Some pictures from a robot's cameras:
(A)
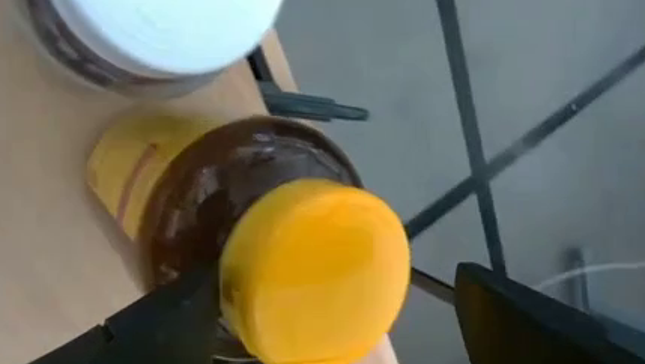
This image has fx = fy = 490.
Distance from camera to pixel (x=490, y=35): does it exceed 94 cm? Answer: yes
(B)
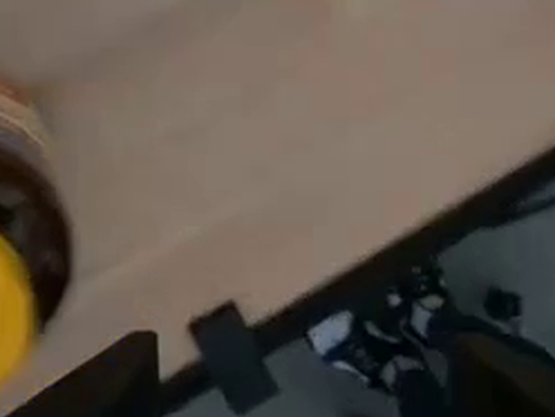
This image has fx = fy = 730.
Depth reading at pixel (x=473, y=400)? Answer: The camera is 9.6 cm from pixel (x=473, y=400).
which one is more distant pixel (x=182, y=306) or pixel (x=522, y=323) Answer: Pixel (x=522, y=323) is further.
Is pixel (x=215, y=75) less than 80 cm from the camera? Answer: yes
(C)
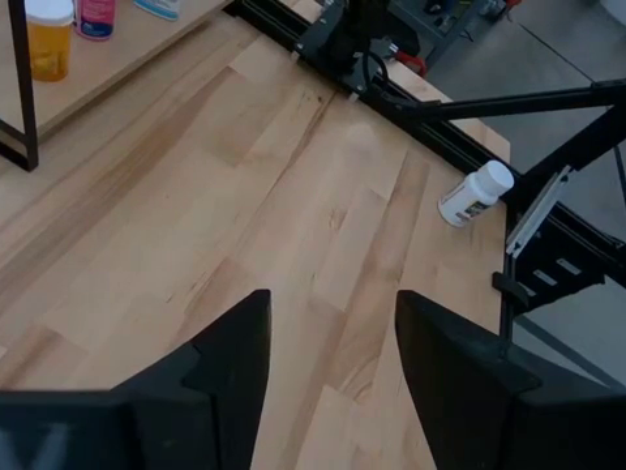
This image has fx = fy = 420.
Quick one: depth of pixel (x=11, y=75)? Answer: I'd estimate 35.2 cm.
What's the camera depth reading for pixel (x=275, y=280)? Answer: Approximately 42.3 cm.
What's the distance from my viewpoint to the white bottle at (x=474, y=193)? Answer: Close to 56.2 cm.
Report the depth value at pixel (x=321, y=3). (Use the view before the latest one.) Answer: Roughly 30.5 cm from the viewpoint.
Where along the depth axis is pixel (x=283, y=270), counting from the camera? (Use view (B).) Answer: Somewhere near 34.6 cm.
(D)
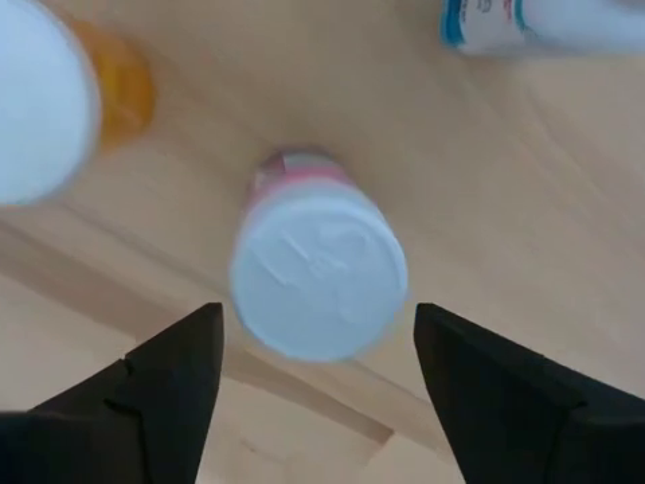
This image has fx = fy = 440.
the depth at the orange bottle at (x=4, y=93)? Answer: Looks like 8.3 cm.
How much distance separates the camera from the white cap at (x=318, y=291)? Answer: Maybe 9.4 cm.
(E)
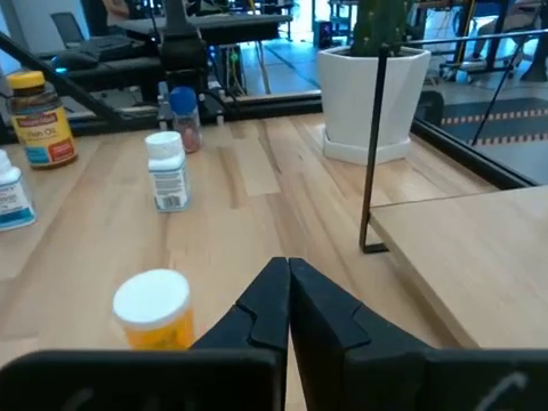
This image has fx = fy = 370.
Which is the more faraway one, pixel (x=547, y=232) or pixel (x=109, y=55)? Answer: The farther one is pixel (x=109, y=55).
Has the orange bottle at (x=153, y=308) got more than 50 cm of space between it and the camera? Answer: no
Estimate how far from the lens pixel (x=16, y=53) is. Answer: About 60.0 cm from the camera.
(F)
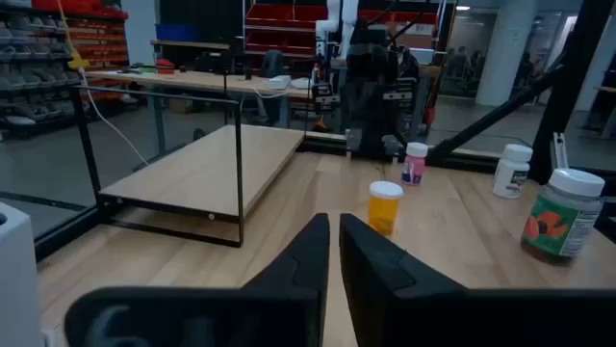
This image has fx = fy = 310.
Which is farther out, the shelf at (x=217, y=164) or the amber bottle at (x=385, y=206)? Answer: The shelf.
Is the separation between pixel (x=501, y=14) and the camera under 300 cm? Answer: no
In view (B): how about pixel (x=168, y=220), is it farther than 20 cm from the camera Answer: yes
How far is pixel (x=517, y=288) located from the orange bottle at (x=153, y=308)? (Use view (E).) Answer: Straight line: 22.7 cm.
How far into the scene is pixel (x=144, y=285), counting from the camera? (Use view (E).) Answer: Estimated at 21.9 cm.
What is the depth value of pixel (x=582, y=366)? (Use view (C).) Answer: Somewhere near 191.7 cm.
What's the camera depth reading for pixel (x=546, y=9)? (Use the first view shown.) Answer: Approximately 181.6 cm.
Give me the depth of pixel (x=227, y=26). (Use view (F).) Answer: Pixel (x=227, y=26) sits about 435.2 cm away.
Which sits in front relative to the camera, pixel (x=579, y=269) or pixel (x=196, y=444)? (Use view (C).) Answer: It looks like pixel (x=196, y=444) is nearer.
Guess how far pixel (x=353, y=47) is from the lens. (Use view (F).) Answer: Depth: 54.4 cm.
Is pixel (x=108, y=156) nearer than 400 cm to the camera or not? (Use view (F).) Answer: yes
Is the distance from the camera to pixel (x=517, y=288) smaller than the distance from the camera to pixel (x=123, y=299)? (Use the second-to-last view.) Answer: no
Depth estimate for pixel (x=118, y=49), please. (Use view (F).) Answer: It's about 397.0 cm away.
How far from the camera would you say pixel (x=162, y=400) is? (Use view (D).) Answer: 6.3 cm, roughly.
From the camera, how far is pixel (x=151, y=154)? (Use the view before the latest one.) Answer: 39.4 cm or so.
